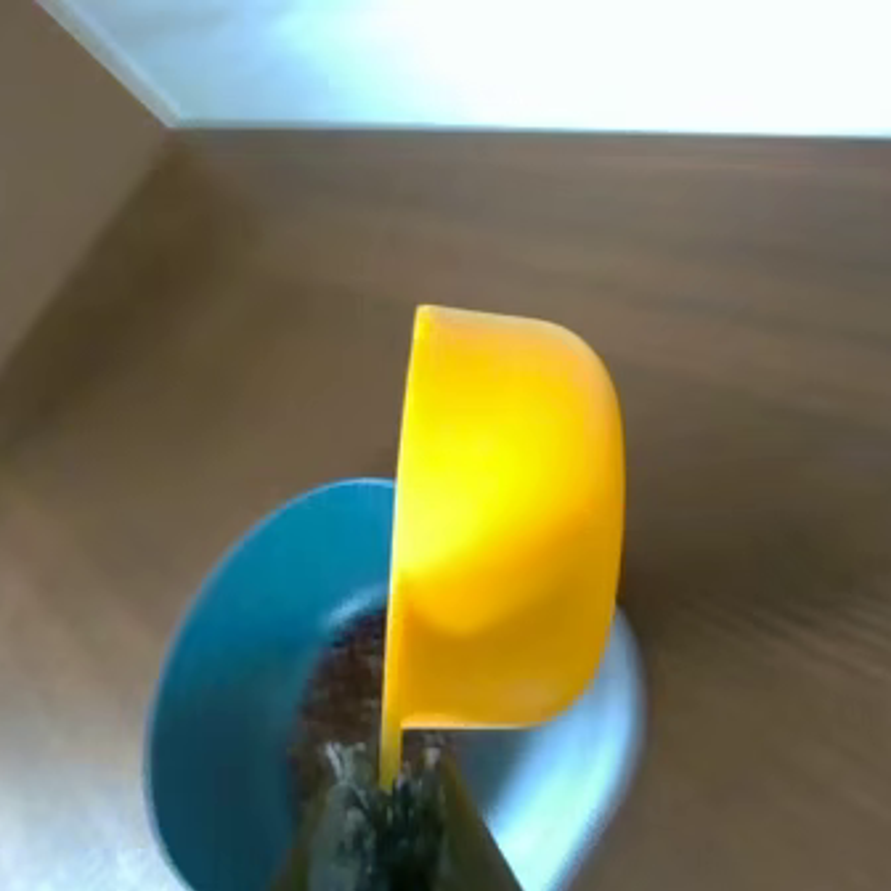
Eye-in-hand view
range to the rounded yellow plastic scoop at (x=510, y=465) = 107mm
max dimension of the rounded yellow plastic scoop at (x=510, y=465) = 57mm
